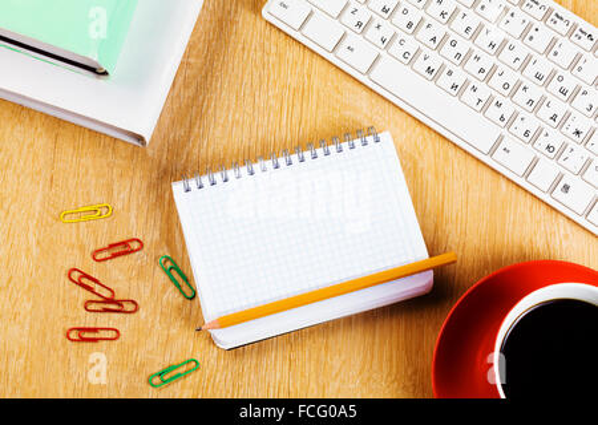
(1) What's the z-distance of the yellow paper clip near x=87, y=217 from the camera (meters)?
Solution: Maybe 0.571 meters.
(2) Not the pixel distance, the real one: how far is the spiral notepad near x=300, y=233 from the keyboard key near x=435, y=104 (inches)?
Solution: About 4.9 inches.
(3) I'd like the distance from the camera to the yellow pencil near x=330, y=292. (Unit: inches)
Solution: It's 21.8 inches away.
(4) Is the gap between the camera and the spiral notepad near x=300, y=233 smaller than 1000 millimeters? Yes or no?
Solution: yes
